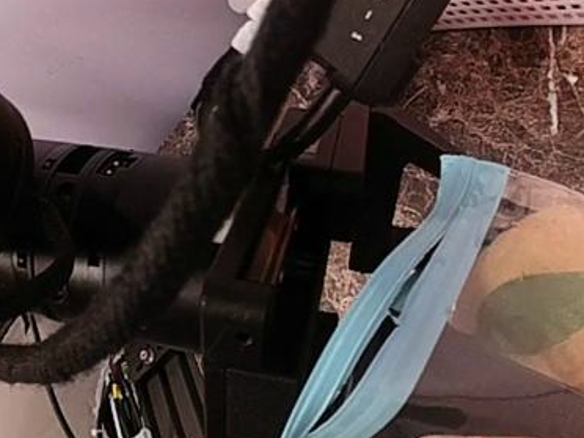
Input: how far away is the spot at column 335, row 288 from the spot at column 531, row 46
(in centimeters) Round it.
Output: approx. 22 cm
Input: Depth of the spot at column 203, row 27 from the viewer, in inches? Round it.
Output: approx. 24 in
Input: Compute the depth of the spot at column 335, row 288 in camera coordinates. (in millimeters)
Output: approx. 377 mm
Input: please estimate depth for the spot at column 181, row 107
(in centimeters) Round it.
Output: approx. 67 cm
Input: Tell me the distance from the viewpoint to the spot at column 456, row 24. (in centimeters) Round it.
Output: approx. 37 cm
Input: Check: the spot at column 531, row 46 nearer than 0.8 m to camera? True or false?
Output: true
